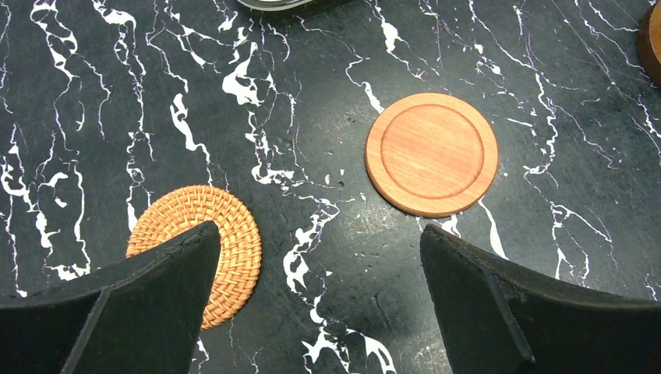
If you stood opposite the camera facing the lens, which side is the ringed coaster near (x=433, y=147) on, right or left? left
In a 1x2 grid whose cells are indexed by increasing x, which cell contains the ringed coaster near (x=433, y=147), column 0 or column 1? column 1
